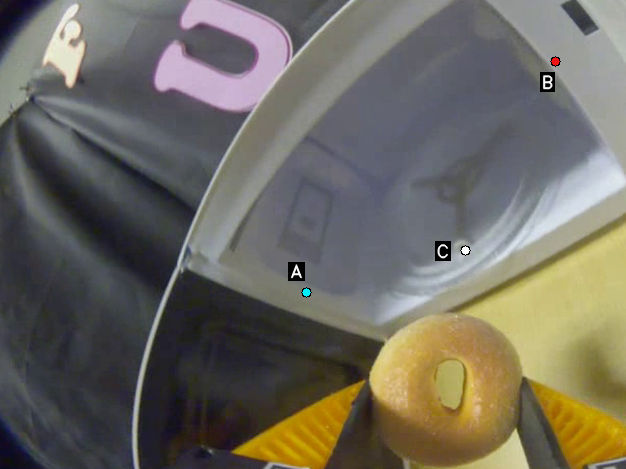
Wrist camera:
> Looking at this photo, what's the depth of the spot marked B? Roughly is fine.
Approximately 11 cm.
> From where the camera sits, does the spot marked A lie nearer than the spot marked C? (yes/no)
No.
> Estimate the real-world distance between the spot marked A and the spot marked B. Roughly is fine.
Approximately 28 cm.
